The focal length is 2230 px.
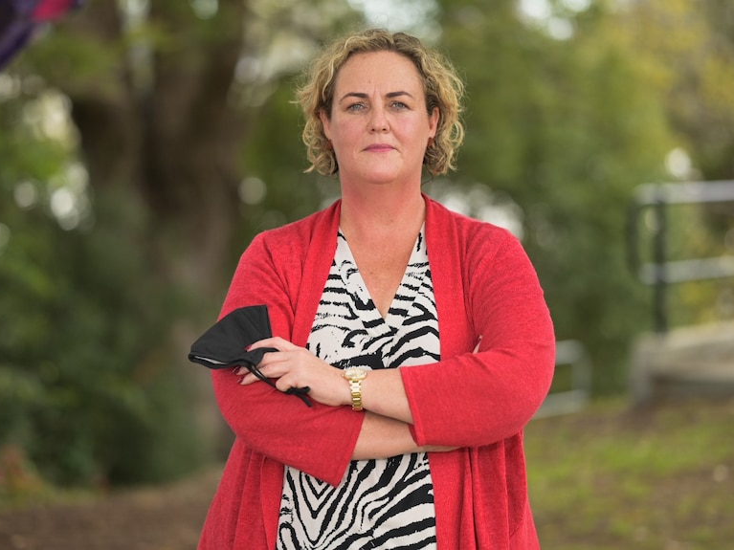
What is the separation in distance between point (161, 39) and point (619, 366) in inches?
1038

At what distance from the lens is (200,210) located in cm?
2438

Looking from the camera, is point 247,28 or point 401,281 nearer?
point 401,281

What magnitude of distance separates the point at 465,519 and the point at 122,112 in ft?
57.5

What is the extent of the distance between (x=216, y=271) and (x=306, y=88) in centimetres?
2008

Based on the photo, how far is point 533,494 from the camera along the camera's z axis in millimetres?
12396

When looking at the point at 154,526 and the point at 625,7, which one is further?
the point at 625,7

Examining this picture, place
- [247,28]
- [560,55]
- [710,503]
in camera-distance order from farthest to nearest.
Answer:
[560,55] → [247,28] → [710,503]

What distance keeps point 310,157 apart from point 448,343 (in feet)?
2.75

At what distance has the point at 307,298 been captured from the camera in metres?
4.56

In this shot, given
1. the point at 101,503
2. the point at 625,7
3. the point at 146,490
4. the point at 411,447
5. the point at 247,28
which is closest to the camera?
the point at 411,447

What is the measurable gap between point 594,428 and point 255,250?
11.2 metres

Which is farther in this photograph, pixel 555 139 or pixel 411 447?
pixel 555 139

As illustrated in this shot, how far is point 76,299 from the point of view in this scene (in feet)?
63.2

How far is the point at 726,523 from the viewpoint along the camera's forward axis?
1014 centimetres

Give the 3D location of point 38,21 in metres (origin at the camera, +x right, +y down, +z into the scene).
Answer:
(-1.10, -0.85, 7.48)

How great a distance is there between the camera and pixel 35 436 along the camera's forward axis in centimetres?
1846

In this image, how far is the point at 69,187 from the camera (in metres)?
20.8

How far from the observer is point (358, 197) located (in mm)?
4699

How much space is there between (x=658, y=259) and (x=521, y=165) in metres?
18.6

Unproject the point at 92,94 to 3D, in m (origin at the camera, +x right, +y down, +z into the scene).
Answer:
(-2.31, -1.52, 18.74)

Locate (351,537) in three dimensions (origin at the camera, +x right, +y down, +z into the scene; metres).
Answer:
(-0.03, 0.52, 4.40)

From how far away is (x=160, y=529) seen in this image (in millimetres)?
11691
